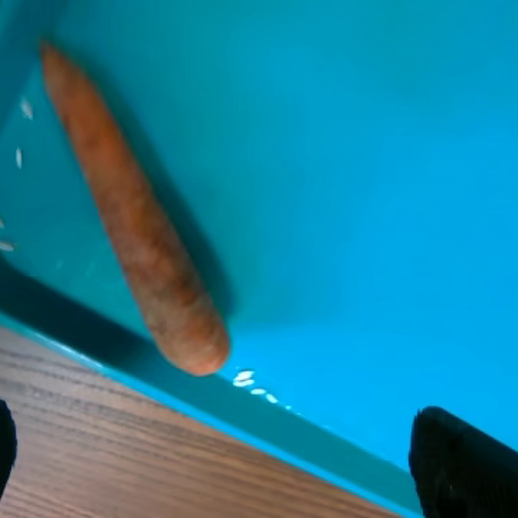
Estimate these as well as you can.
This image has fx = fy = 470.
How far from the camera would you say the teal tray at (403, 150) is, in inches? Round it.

7 in, roughly.

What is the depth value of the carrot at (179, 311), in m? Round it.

The depth is 0.16 m.

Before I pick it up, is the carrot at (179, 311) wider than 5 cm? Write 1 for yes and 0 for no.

0

